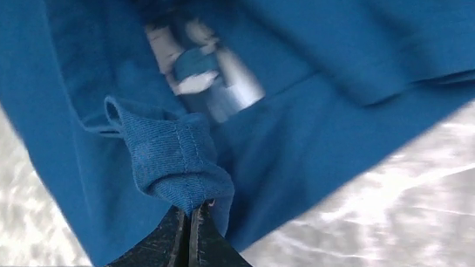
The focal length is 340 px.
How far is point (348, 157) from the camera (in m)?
0.207
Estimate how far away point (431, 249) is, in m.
0.211
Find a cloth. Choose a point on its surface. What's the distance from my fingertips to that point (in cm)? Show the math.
Where the fingertips would meet: at (190, 208), depth ≈ 14.9 cm
Cloth: at (356, 45), depth ≈ 19.1 cm
Forward = object depth − fingertip depth = 19.1 − 14.9 = 4.2 cm
Right of the fingertips ≈ 9.1 cm
Down from the fingertips ≈ -8.6 cm
Distance = √(forward² + right² + down²) = √(4.2² + 9.1² + (-8.6)²) = 13.2 cm
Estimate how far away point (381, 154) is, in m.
0.203
